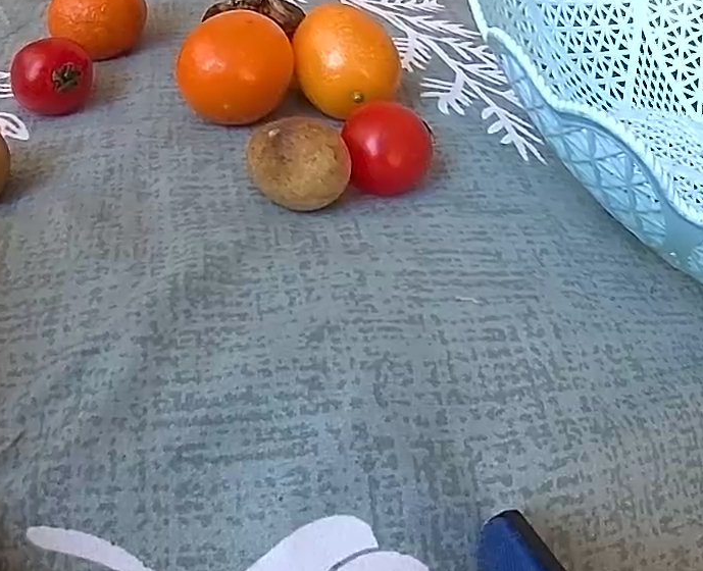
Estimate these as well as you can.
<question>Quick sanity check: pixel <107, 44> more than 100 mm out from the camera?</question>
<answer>yep</answer>
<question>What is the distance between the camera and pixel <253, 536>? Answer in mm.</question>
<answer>Approximately 105 mm.</answer>
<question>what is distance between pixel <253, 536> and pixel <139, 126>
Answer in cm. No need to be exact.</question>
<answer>14 cm</answer>
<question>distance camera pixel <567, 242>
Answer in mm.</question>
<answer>Somewhere near 178 mm.</answer>
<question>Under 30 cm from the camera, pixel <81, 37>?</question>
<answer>yep</answer>
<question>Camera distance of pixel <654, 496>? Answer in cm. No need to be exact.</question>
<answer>12 cm from the camera.</answer>
